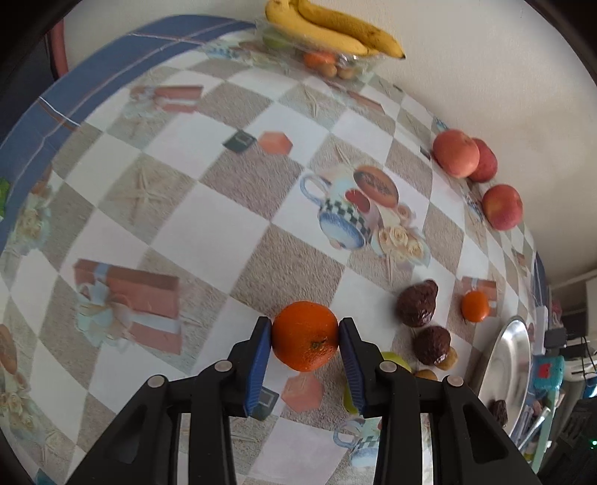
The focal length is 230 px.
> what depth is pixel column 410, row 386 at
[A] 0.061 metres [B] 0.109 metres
A
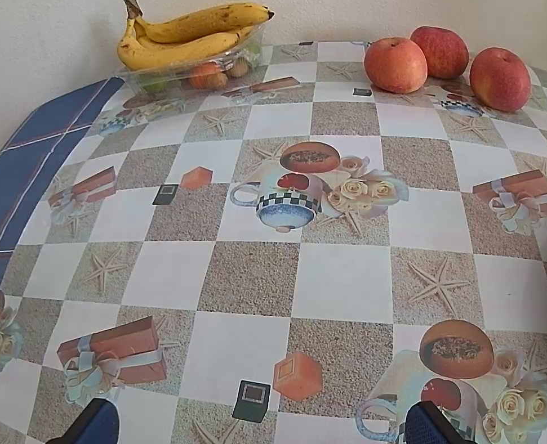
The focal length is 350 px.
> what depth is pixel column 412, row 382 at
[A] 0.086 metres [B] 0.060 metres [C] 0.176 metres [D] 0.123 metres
C
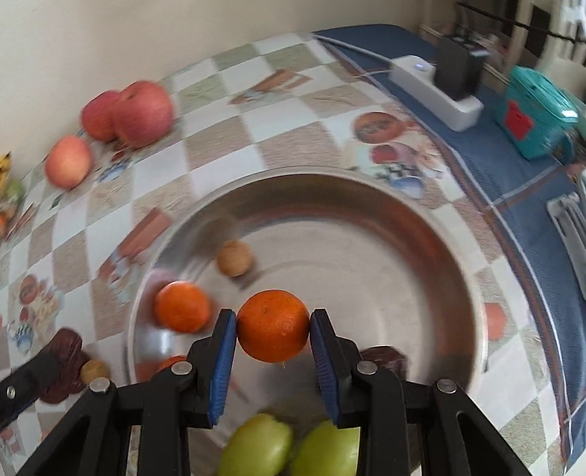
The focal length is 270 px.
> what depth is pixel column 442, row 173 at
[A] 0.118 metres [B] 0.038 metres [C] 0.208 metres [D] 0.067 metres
C
